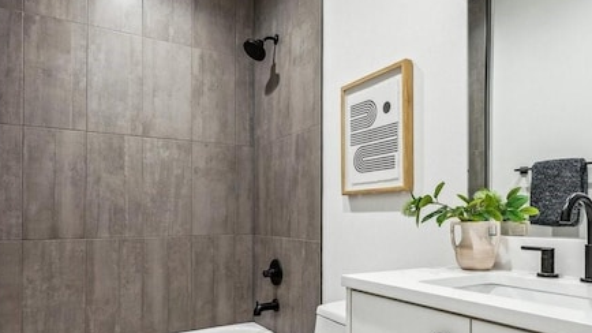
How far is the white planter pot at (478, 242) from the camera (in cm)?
123.7
